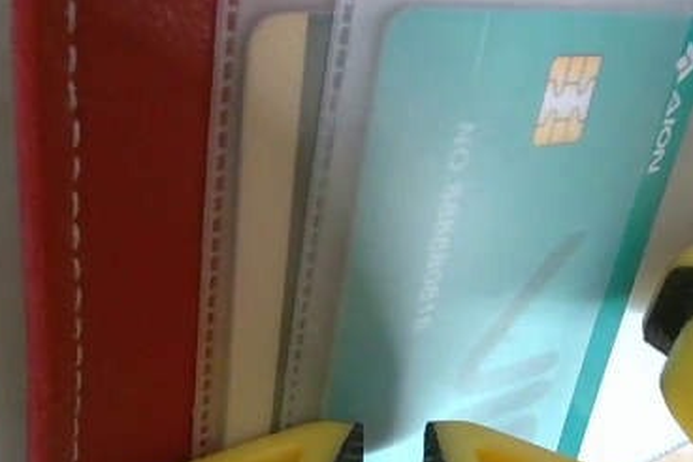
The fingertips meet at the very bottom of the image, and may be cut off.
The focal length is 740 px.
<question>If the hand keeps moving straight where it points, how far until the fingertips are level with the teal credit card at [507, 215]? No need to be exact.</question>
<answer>2 cm.</answer>
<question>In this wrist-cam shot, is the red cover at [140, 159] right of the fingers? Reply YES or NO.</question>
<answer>NO.</answer>
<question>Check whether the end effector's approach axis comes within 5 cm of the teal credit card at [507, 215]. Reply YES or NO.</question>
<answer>YES.</answer>
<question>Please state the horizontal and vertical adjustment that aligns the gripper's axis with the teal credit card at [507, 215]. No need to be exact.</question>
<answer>2 cm to the right / 2 cm up.</answer>
